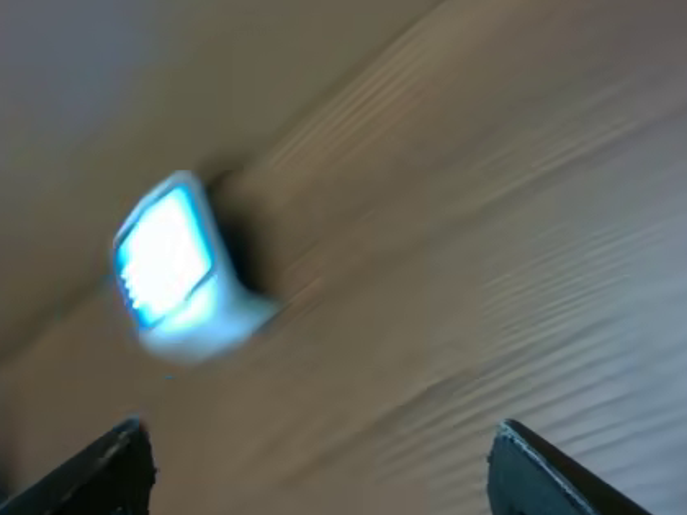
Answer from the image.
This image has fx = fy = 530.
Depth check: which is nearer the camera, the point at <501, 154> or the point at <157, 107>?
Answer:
The point at <501, 154>.
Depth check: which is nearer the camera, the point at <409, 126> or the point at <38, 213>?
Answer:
The point at <409, 126>.
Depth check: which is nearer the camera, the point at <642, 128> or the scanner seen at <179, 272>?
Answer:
The point at <642, 128>.
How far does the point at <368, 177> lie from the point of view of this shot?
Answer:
Roughly 0.404 m.
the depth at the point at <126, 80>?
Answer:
Roughly 0.395 m.
